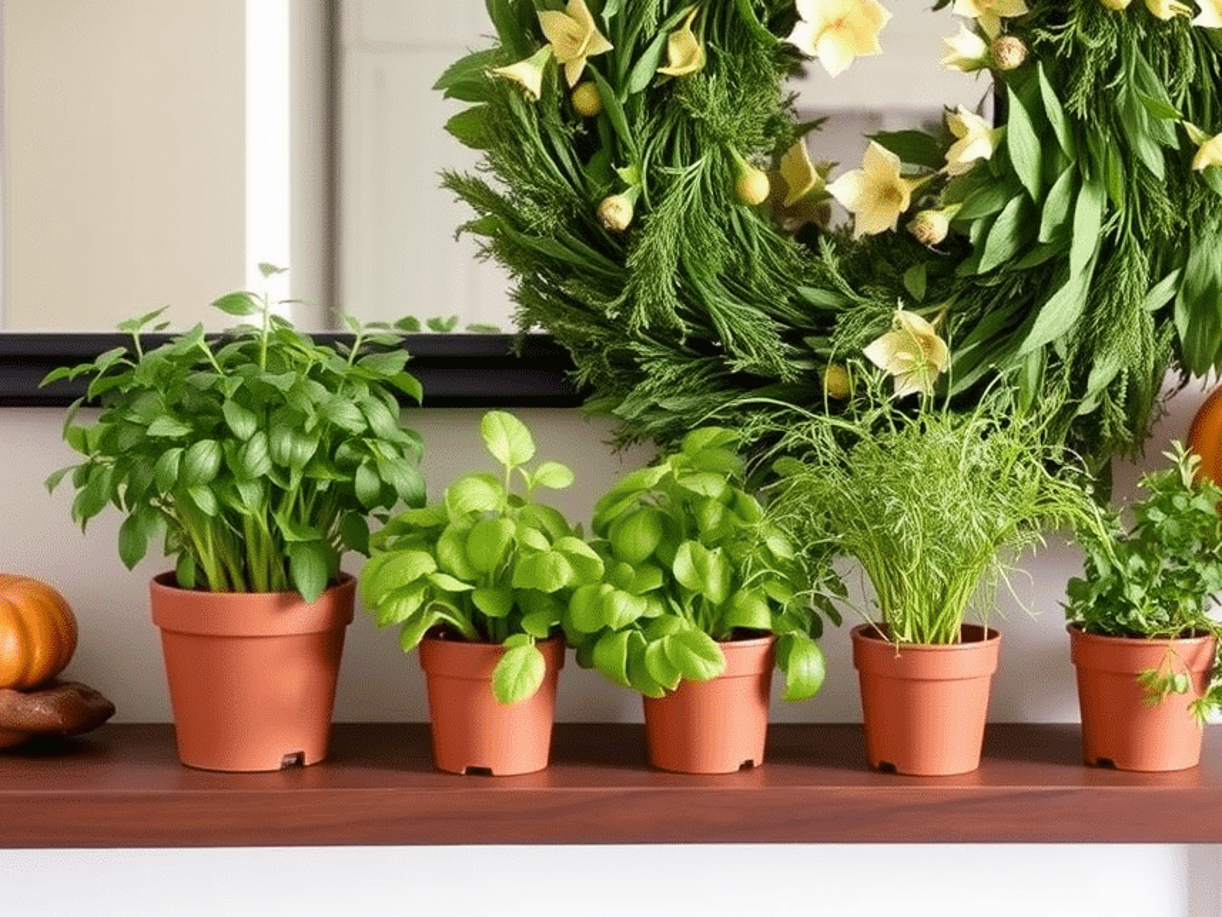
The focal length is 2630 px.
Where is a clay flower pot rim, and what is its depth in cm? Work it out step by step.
Pixel: (966, 636)
Edge pixels: (851, 632), (1000, 636)
Size in pixels = √((1000 − 851)² + (636 − 632)²) = 149 px
Physical size ≈ 8.4 cm
Depth = focal length × physical size ÷ size in pixels = 2630 × 8.4 ÷ 149 = 148.3 cm
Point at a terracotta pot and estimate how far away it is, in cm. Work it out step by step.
Pixel: (251, 672)
Edge pixels: (235, 591), (268, 767)
Size in pixels = √((268 − 235)² + (767 − 591)²) = 179 px
Physical size ≈ 9.9 cm
Depth = focal length × physical size ÷ size in pixels = 2630 × 9.9 ÷ 179 = 145.5 cm
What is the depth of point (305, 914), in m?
1.53
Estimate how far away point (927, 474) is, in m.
1.45
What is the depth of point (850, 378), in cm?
152.7
